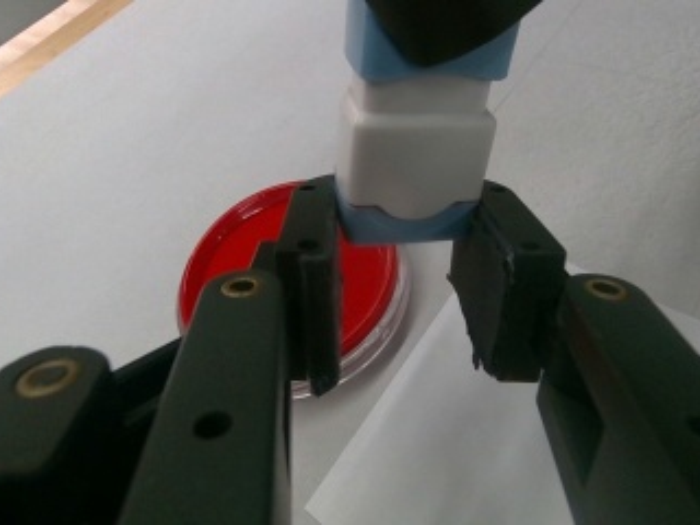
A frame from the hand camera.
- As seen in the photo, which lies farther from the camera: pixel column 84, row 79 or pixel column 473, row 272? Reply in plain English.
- Pixel column 84, row 79 is further away.
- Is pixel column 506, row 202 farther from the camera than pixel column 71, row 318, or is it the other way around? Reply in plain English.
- Pixel column 71, row 318 is farther.
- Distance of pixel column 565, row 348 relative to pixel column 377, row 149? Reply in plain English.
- Around 39 mm.
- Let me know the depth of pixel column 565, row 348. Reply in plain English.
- Estimated at 62 mm.
